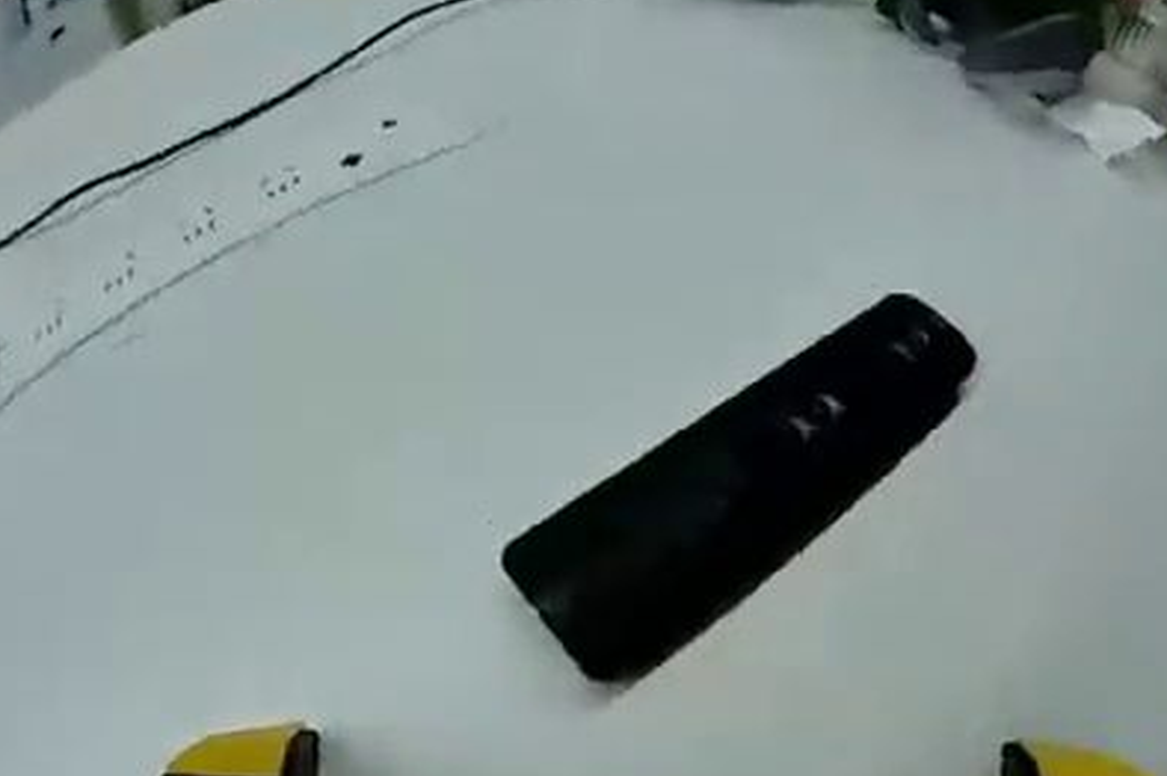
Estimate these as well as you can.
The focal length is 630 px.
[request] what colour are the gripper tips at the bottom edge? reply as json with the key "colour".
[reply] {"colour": "yellow"}
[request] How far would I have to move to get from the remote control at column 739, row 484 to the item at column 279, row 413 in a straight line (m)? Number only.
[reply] 0.134
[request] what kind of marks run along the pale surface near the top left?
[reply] thin dark lines and small specks
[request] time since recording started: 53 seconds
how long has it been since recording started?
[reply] 53 seconds
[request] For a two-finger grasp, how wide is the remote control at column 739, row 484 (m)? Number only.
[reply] 0.043
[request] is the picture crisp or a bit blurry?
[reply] a bit blurry
